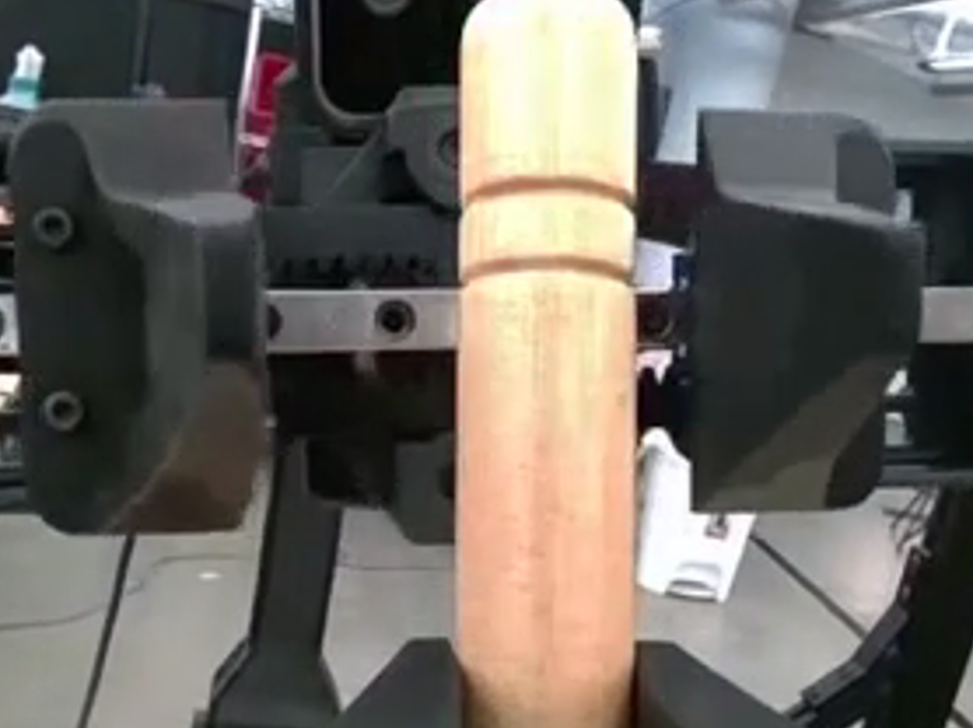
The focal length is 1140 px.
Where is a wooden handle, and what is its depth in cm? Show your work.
Pixel: (547, 393)
Edges: (456, 553), (631, 553)
Size in pixels = 631 - 456 = 175 px
Physical size ≈ 1.5 cm
Depth = focal length * physical size / size in pixels = 1140 * 1.5 / 175 = 9.8 cm
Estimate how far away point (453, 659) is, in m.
0.100
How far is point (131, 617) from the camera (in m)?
3.066
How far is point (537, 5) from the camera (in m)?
0.095
